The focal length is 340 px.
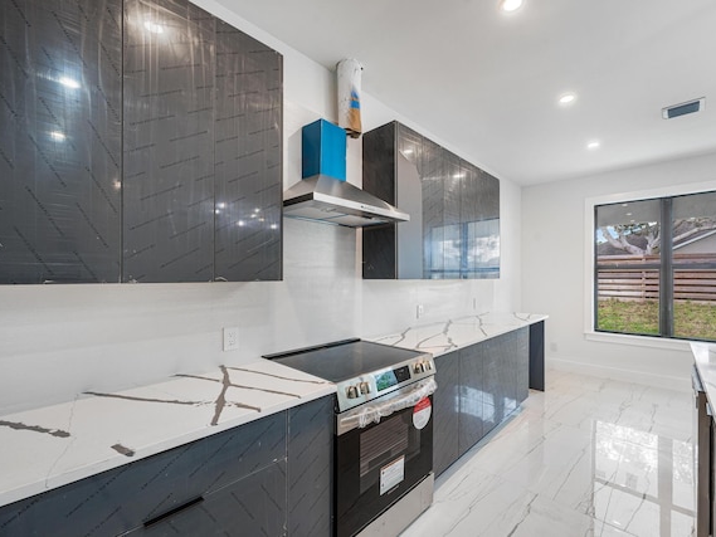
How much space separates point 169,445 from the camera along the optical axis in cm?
99

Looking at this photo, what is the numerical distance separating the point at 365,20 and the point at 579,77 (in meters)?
1.49

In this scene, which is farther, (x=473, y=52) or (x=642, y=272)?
(x=642, y=272)

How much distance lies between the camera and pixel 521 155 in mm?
3700

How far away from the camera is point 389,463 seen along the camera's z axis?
1.69 metres

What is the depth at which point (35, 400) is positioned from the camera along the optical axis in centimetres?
125

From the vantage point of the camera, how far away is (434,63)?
2108mm

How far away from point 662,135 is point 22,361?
15.4 feet

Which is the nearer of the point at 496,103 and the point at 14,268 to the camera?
the point at 14,268

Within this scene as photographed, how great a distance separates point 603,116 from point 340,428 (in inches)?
124

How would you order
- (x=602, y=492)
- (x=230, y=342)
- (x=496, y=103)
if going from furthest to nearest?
(x=496, y=103) > (x=602, y=492) > (x=230, y=342)

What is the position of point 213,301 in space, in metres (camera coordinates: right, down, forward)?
(-0.72, 0.16, 1.71)

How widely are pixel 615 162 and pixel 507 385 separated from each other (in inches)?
118

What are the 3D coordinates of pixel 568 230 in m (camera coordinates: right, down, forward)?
(2.89, -0.52, 4.52)

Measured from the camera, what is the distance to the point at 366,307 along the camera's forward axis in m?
2.50

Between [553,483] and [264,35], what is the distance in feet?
10.8

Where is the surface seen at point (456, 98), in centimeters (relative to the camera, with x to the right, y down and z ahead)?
(75, -129, 254)

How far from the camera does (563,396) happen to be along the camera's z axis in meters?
3.65

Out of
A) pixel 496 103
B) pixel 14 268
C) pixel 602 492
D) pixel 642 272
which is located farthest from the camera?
pixel 642 272

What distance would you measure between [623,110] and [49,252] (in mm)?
3620

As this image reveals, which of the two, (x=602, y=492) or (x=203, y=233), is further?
(x=602, y=492)

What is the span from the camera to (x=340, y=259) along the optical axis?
231 cm

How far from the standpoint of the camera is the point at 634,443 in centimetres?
265
